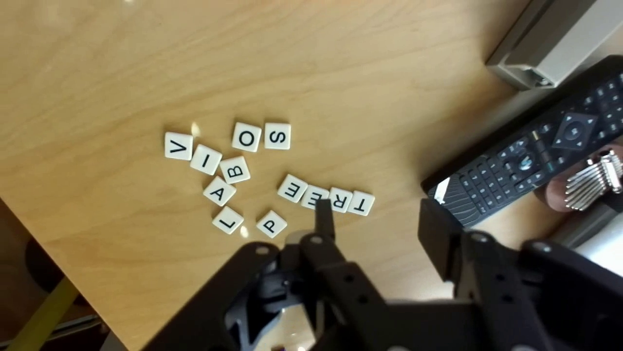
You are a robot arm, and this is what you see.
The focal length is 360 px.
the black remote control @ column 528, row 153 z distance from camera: 0.26 metres
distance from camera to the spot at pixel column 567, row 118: 0.25 metres
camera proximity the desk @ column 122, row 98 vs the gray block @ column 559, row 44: the gray block
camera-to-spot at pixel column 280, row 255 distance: 0.12 metres
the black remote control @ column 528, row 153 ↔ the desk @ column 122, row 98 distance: 0.29 metres
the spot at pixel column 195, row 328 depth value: 0.09 metres
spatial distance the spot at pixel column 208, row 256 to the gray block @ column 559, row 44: 0.29 metres
